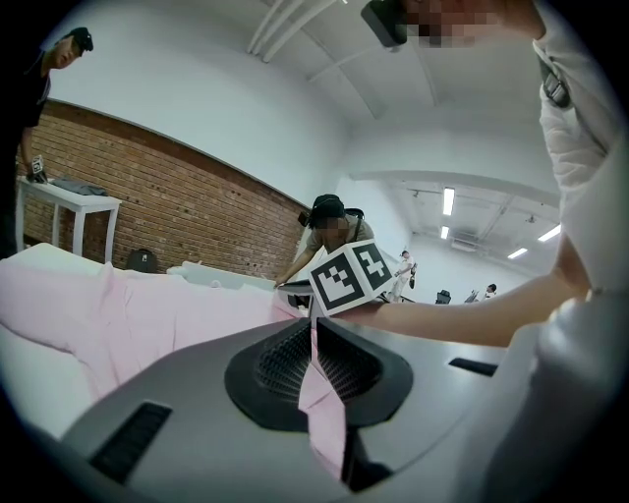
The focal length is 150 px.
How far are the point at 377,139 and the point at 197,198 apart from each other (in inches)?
92.89

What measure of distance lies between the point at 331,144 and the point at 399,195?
2.740 m

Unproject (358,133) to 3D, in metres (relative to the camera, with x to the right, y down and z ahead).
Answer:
(0.693, -1.865, 1.988)

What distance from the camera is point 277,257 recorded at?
2037mm

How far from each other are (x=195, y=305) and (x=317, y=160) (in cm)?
210.7

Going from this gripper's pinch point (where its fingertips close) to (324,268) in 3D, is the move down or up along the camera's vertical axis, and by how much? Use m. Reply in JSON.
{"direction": "up", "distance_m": 0.030}

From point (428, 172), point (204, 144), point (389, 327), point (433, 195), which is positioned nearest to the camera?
point (389, 327)

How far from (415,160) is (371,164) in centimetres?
56.3

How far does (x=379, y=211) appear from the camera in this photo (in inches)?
131.14

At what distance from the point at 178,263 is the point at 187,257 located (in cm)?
11.6

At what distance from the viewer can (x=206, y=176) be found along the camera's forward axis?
1.205 meters

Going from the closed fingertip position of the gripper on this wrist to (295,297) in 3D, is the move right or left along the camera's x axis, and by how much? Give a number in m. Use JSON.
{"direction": "left", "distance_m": 0.039}

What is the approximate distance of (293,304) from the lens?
0.753 ft

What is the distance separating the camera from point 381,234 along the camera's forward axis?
12.177ft

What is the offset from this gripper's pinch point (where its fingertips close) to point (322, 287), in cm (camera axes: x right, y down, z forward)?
(0.1, -0.8, 6.0)

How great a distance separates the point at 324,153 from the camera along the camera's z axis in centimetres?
190.1

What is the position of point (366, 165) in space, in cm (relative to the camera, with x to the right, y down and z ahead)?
(69.9, -114.6, 182.8)

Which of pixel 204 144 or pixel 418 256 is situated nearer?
pixel 204 144

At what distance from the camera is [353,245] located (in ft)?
0.540

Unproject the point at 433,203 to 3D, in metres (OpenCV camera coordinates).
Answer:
(3.162, -1.203, 3.258)

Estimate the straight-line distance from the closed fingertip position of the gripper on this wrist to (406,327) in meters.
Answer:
0.099

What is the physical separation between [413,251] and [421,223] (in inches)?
46.92

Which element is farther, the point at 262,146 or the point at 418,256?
the point at 418,256

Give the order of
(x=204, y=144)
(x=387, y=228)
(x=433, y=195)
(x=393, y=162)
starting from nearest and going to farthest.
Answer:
(x=204, y=144), (x=393, y=162), (x=433, y=195), (x=387, y=228)

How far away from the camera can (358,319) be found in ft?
0.531

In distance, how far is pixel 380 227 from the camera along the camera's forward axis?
3.570 m

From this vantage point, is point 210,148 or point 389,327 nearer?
point 389,327
